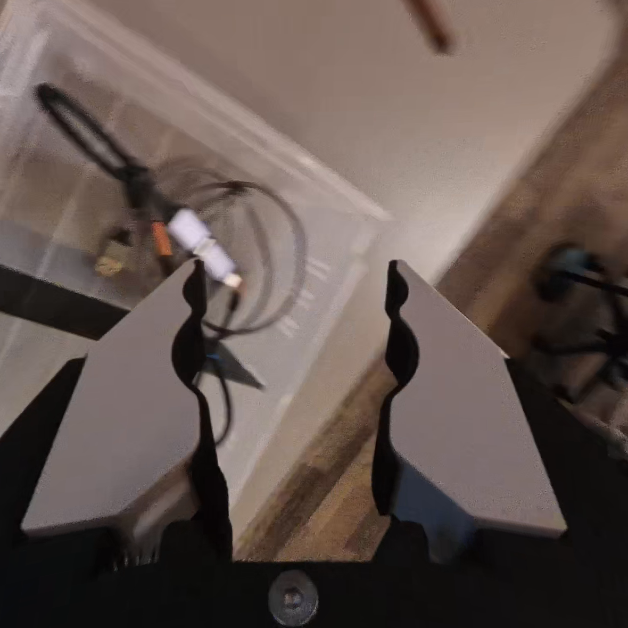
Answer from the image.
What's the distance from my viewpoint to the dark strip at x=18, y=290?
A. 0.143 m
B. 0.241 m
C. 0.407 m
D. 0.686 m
B
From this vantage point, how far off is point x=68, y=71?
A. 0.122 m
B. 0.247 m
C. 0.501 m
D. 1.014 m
B
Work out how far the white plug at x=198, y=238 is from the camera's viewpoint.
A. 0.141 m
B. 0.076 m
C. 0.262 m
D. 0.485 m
C
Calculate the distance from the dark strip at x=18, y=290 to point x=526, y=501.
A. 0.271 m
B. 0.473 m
A
